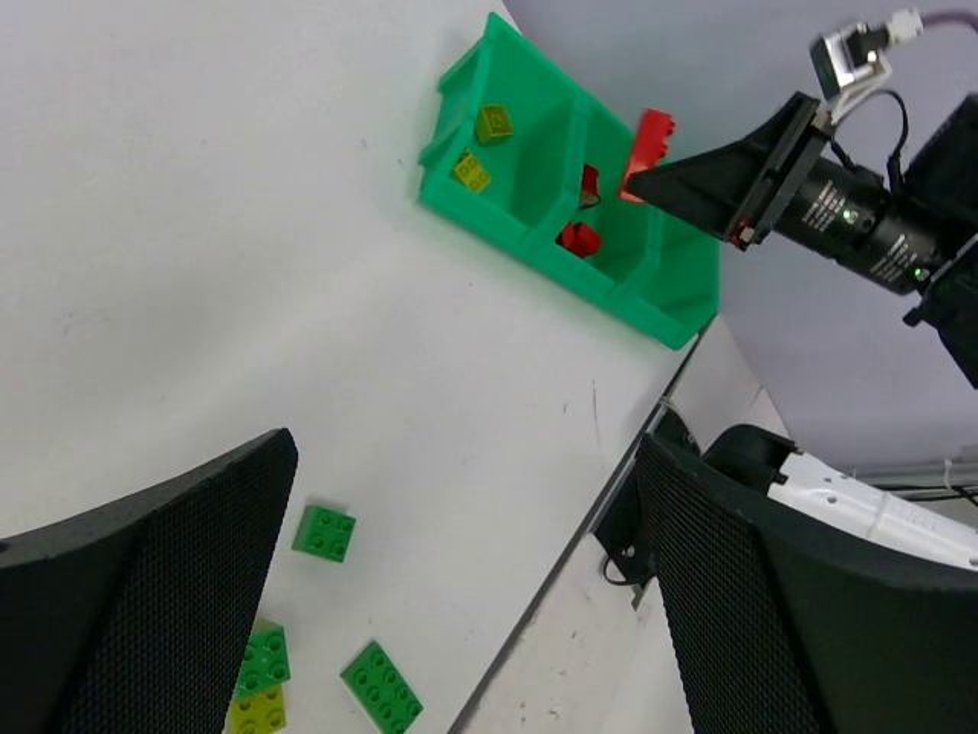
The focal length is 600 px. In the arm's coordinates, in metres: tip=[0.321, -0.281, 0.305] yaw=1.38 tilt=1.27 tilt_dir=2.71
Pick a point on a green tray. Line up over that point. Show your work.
Green tray: at (460, 107)
Going straight down, the gripper lands at: (191, 507)
Gap right in the picture ~ 0.144 m
Gap up in the picture ~ 0.335 m
Picture right, in the arm's axes = (cos(yaw), sin(yaw)) = (cos(1.38), sin(1.38)) = (0.190, 0.982)
Picture up, in the arm's axes = (-sin(yaw), cos(yaw)) = (-0.982, 0.190)
Move = gap right * picture right + gap up * picture up = 0.144 * (0.190, 0.982) + 0.335 * (-0.982, 0.190) = (-0.302, 0.205) m
Goal = tip + move = (0.321, -0.281) + (-0.302, 0.205) = (0.019, -0.076) m
Distance to move = sqrt((-0.302)**2 + 0.205**2) = 0.365 m
Lined up before the move (within 0.02 m)? 0.365 >= 0.02, so no
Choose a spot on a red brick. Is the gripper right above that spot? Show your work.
Red brick: at (656, 138)
Going straight down, the gripper lands at: (191, 507)
Gap right in the picture ~ 0.225 m
Gap up in the picture ~ 0.262 m
Picture right, in the arm's axes = (cos(yaw), sin(yaw)) = (cos(1.38), sin(1.38)) = (0.190, 0.982)
Picture up, in the arm's axes = (-sin(yaw), cos(yaw)) = (-0.982, 0.190)
Move = gap right * picture right + gap up * picture up = 0.225 * (0.190, 0.982) + 0.262 * (-0.982, 0.190) = (-0.215, 0.271) m
Goal = tip + move = (0.321, -0.281) + (-0.215, 0.271) = (0.106, -0.010) m
Distance to move = sqrt((-0.215)**2 + 0.271**2) = 0.346 m
Lined up (within 0.02 m)? 0.346 >= 0.02, so no
